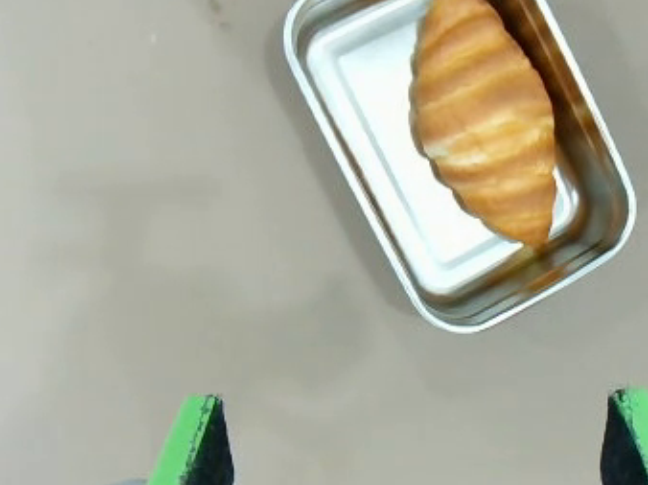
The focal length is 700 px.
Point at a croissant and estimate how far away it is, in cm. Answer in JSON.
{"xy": [482, 108], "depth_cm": 33.9}
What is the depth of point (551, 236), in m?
0.383
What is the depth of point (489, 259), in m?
0.382
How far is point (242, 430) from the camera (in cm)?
37.4
